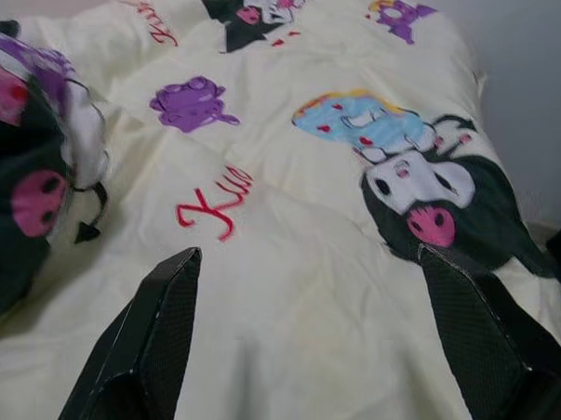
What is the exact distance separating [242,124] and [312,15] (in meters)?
0.33

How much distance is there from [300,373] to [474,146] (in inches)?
11.08

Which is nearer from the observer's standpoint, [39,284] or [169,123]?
[39,284]

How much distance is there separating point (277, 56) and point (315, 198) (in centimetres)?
30.4

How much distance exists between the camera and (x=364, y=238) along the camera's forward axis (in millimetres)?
238

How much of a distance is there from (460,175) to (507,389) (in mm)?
295

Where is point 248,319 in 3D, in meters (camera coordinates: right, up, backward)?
(-0.016, -0.055, -0.192)

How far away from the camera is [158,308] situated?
79 mm

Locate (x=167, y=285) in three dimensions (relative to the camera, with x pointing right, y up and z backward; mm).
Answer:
(-26, -17, -86)

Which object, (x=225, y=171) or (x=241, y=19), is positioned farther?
(x=241, y=19)

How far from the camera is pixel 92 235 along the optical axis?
0.26 m

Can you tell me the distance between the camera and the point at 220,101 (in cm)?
44.3

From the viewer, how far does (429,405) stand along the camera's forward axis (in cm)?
17.9

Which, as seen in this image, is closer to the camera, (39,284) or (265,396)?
(265,396)

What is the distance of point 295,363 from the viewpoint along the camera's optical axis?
18.4 cm

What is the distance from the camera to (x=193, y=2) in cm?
63.1

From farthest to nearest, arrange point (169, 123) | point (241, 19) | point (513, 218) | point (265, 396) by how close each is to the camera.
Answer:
point (241, 19)
point (169, 123)
point (513, 218)
point (265, 396)

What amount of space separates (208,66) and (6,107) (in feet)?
1.13

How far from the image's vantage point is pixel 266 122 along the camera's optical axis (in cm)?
41.2

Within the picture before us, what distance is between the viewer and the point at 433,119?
15.88 inches

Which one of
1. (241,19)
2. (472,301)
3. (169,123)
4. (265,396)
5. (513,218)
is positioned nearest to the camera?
(472,301)

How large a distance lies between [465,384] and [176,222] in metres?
0.18

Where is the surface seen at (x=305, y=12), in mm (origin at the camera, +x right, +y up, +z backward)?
(42, 333, -629)
